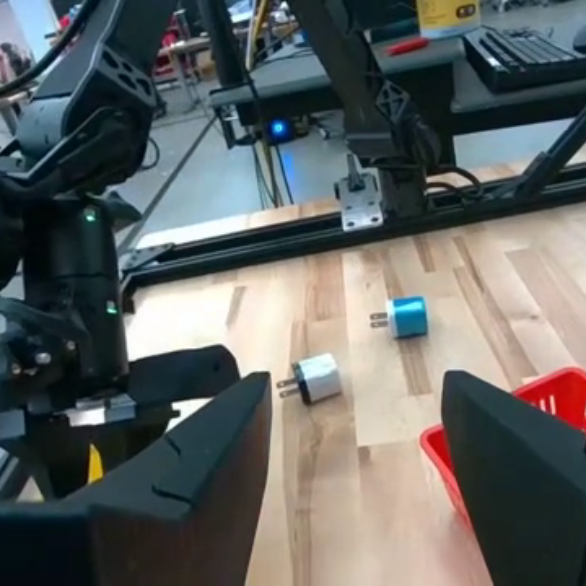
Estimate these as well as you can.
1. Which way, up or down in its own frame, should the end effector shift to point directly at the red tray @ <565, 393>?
down
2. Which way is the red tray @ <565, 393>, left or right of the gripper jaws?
right
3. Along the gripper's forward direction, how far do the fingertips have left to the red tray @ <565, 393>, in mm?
185
